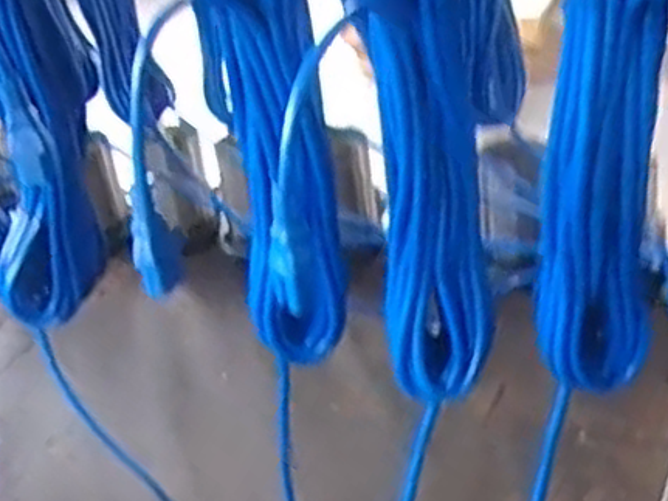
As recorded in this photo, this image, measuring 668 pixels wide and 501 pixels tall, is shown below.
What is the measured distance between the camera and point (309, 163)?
639 millimetres

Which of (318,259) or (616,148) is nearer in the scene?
(616,148)

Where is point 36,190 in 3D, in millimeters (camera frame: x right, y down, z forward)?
(-208, -42, 734)

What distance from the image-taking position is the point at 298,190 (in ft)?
2.122

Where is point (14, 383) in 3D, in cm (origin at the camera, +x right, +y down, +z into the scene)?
(-38.5, 16.0, 127.1)

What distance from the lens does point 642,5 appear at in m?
0.476

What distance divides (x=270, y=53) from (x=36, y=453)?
768 mm

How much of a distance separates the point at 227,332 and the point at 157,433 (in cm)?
15.0

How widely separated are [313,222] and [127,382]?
2.291 feet

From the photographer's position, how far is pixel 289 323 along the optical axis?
71.4 cm

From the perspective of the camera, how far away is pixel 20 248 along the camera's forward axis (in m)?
0.768

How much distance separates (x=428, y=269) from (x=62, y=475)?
69.3 cm

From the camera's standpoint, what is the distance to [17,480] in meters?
1.189

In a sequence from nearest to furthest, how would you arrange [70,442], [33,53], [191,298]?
[33,53] < [70,442] < [191,298]

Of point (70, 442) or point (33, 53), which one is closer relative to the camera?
point (33, 53)

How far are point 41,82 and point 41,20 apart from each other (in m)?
0.043

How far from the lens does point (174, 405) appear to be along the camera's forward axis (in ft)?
4.186

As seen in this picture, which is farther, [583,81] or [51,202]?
[51,202]

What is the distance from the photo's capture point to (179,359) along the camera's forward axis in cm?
130.7

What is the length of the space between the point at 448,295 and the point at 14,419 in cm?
75.3

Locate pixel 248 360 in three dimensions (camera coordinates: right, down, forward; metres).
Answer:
(-0.104, 0.134, 1.292)

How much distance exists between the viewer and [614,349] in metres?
0.609

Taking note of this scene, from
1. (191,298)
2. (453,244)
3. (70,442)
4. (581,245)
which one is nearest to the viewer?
(581,245)
